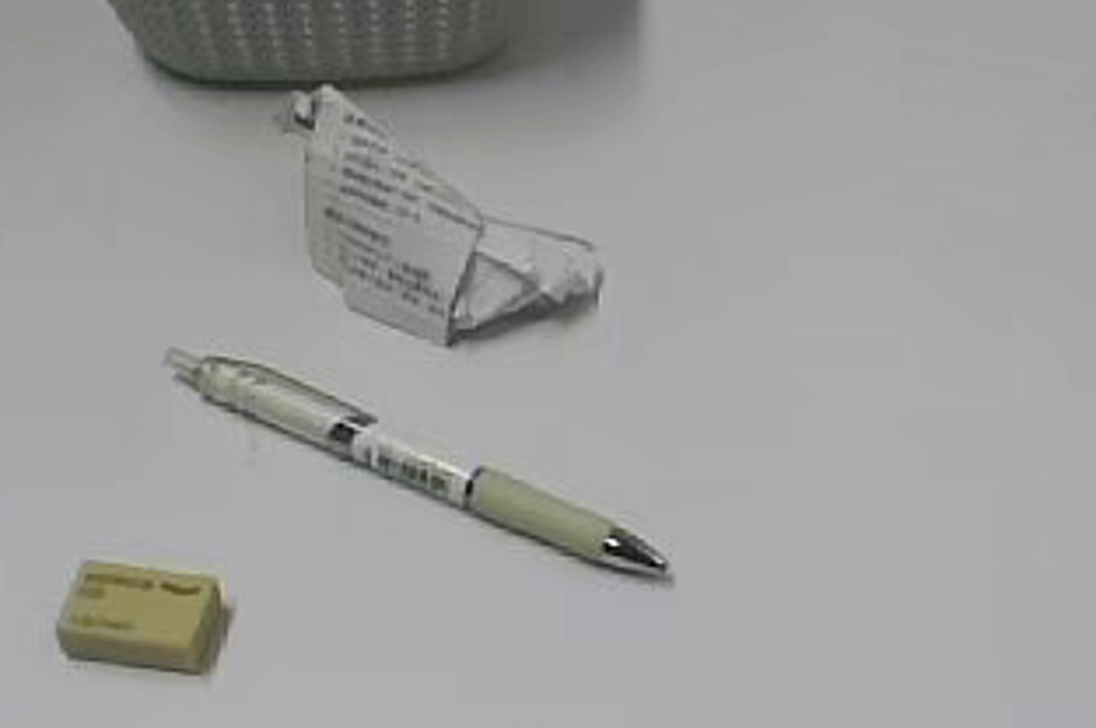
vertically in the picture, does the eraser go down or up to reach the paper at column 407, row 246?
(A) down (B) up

(B)

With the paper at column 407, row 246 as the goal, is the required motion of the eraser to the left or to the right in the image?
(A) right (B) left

(A)

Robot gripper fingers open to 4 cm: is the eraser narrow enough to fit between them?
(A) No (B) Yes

(B)

